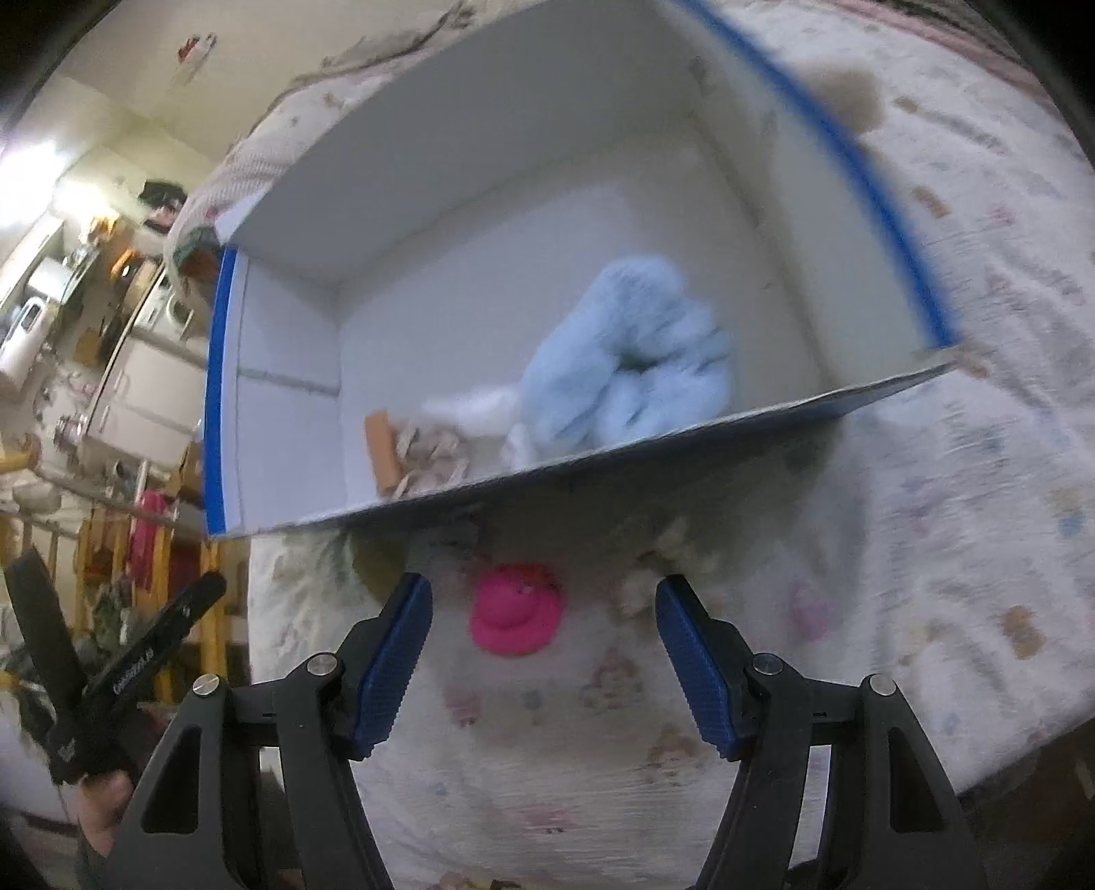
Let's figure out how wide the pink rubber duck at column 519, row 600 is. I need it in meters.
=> 0.04 m
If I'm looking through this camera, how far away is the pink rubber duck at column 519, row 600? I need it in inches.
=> Its depth is about 7 in.
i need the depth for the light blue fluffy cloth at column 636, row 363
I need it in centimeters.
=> It's about 18 cm away.
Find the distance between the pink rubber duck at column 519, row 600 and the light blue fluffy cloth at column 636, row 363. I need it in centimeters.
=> Close to 12 cm.
